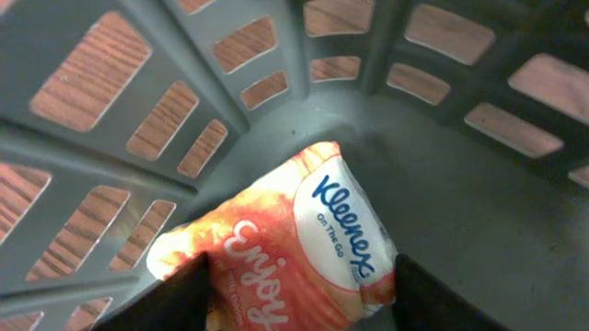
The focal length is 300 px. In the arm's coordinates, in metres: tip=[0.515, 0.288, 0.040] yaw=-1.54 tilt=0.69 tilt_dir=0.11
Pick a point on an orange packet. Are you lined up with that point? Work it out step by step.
Orange packet: at (295, 242)
Going straight down, the gripper lands at: (293, 272)
Error right in the image ~ 0.001 m
Error up in the image ~ 0.009 m
Image right, in the arm's axes = (cos(yaw), sin(yaw)) = (cos(-1.54), sin(-1.54)) = (0.031, -1.000)
Image up, in the arm's axes = (-sin(yaw), cos(yaw)) = (1.000, 0.031)
Move = error right * image right + error up * image up = 0.001 * (0.031, -1.000) + 0.009 * (1.000, 0.031) = (0.009, -0.001) m
Goal = tip + move = (0.515, 0.288) + (0.009, -0.001) = (0.524, 0.287) m
Distance to move = sqrt(0.009**2 + (-0.001)**2) = 0.009 m
Lined up (within 0.02 m)? 0.009 < 0.02, so yes
